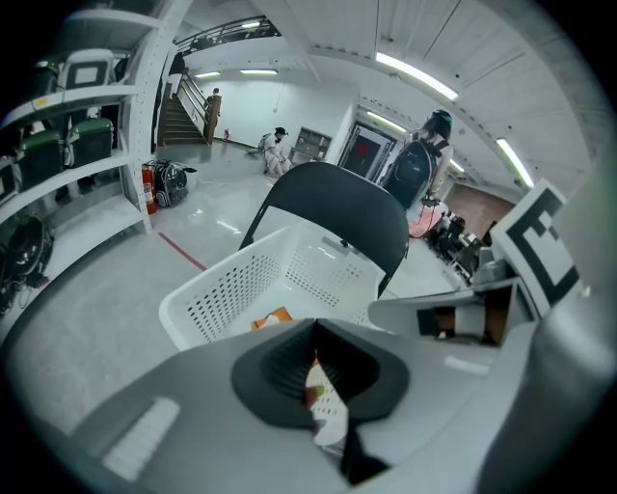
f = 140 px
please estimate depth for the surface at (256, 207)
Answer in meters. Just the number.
1.67
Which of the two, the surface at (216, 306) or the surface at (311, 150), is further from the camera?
surface at (311, 150)
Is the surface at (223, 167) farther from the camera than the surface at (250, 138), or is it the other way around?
surface at (250, 138)
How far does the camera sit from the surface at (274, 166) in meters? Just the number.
2.82
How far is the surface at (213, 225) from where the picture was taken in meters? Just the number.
1.15
